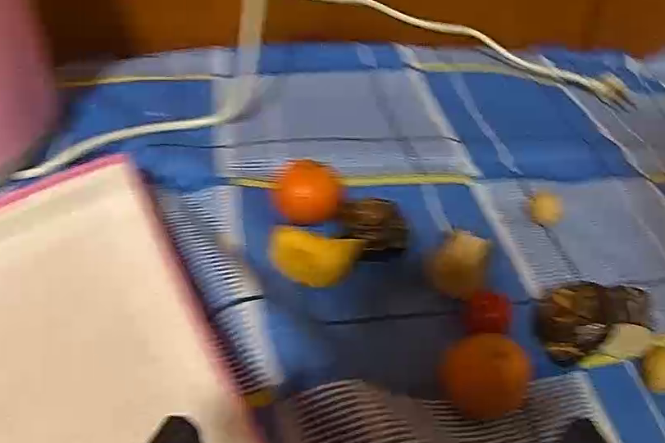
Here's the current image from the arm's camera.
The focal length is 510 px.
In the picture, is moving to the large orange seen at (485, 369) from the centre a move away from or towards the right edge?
Towards
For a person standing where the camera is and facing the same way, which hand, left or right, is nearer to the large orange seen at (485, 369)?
Right
